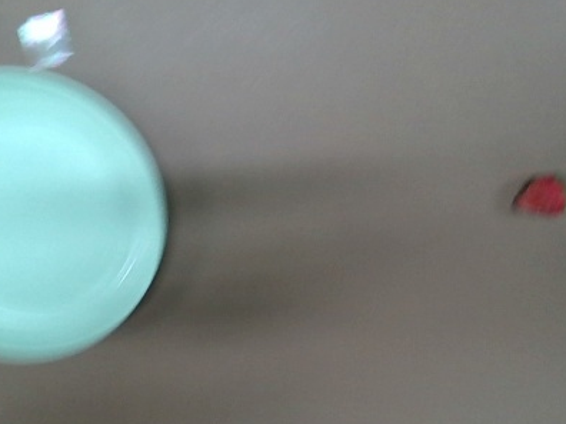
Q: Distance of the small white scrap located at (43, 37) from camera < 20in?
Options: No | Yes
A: Yes
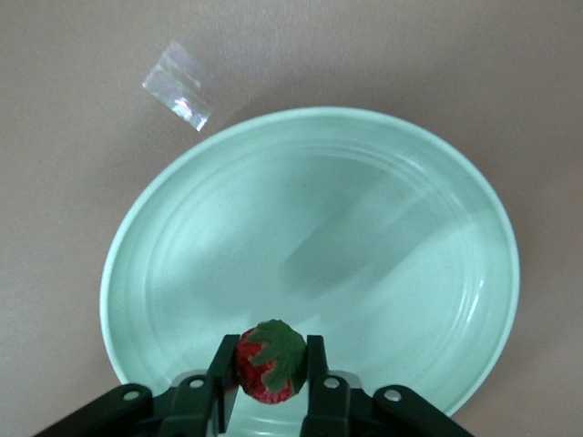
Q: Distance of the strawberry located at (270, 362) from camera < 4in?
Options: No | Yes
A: No
